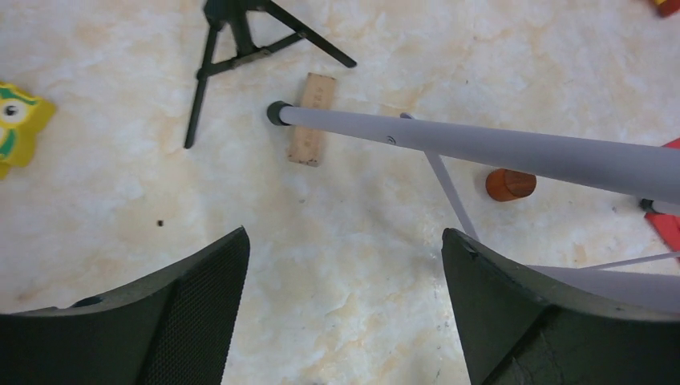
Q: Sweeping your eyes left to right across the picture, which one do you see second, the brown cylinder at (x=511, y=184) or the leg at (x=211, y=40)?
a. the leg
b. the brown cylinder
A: b
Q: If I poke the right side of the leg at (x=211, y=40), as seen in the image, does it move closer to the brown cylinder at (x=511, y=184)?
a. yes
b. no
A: b
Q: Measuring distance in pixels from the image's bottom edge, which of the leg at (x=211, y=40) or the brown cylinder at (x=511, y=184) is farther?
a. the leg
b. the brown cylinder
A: a
